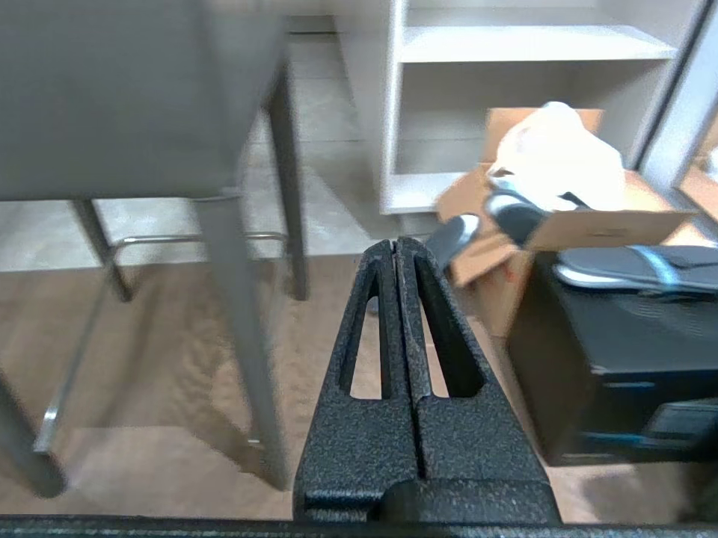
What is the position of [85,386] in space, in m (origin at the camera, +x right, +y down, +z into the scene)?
(-0.495, 0.214, 0.862)

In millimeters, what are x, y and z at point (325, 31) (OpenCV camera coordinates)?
(-164, -1183, 2391)

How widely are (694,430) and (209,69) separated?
78.9 cm

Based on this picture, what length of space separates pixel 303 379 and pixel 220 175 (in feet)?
1.860

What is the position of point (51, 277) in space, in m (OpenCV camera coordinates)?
(-0.691, 0.020, 1.069)

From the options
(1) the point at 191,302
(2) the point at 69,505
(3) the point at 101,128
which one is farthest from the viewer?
(1) the point at 191,302

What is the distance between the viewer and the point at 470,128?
1311 mm

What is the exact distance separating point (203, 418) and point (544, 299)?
59.7cm

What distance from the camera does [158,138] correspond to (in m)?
0.358

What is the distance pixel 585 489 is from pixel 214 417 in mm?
608

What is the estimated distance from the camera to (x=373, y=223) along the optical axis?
123.2 cm

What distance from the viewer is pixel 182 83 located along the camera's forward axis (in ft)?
1.089

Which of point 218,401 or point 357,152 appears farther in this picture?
point 357,152

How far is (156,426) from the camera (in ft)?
2.639

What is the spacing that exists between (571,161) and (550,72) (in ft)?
1.630

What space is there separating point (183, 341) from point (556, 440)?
2.264 feet

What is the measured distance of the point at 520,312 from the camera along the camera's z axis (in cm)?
84.3

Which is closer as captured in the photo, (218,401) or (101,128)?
(101,128)

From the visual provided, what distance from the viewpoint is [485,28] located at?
97.3 cm

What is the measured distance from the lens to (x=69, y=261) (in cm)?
110.8

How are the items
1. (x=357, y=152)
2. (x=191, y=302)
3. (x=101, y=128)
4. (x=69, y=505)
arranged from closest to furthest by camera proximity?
(x=101, y=128)
(x=69, y=505)
(x=191, y=302)
(x=357, y=152)

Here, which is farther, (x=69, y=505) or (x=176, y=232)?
(x=176, y=232)

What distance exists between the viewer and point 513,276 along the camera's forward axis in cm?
83.4
